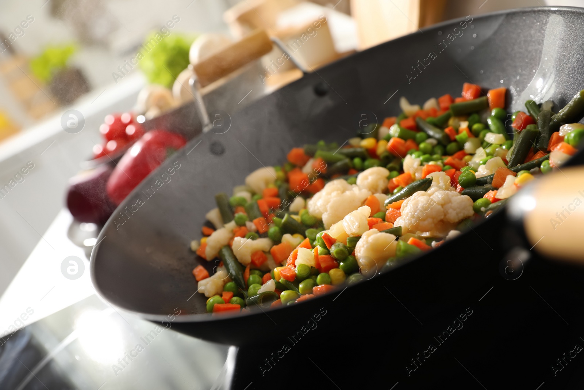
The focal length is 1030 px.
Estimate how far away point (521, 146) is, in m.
0.559
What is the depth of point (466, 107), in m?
0.607
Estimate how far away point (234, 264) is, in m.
0.583
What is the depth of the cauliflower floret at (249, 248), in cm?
58.6
